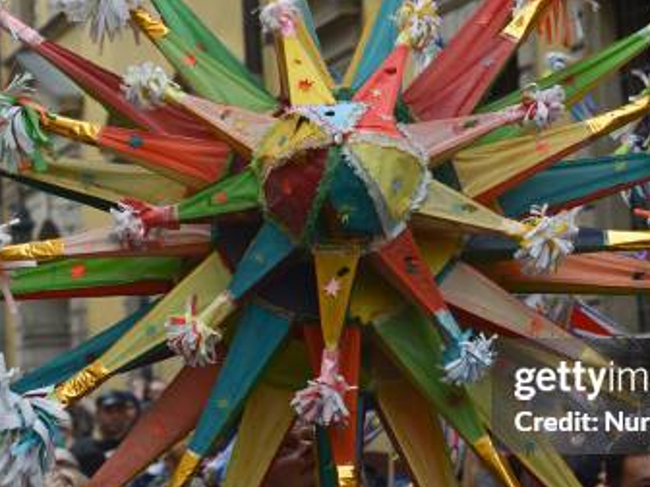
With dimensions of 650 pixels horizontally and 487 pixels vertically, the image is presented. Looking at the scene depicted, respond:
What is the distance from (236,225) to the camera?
15.4 ft

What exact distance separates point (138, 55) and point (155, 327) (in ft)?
2.50

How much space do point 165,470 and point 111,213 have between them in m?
2.07

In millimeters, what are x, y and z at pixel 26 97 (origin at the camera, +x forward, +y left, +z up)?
(4693, 668, 327)

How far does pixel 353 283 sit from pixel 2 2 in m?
1.04

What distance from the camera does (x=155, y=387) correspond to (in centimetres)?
1238

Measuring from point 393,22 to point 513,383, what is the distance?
3.15 ft

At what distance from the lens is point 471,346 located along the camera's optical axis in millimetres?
4323

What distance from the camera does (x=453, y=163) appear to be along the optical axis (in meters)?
4.66

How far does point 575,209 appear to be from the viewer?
4.65 metres

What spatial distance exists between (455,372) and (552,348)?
0.91 ft

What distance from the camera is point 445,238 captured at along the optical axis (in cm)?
461

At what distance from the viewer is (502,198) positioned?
471 cm

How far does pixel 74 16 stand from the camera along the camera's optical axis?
4684 mm

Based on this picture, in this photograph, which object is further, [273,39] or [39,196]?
[39,196]

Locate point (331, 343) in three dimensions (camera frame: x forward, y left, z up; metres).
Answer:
(4.47, -0.01, -0.21)

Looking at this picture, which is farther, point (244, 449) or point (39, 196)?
point (39, 196)

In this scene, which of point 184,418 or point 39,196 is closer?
point 184,418

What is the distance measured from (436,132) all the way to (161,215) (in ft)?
2.08

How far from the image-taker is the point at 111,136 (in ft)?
15.4

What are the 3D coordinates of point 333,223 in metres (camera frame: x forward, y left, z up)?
(4.49, -0.02, 0.04)
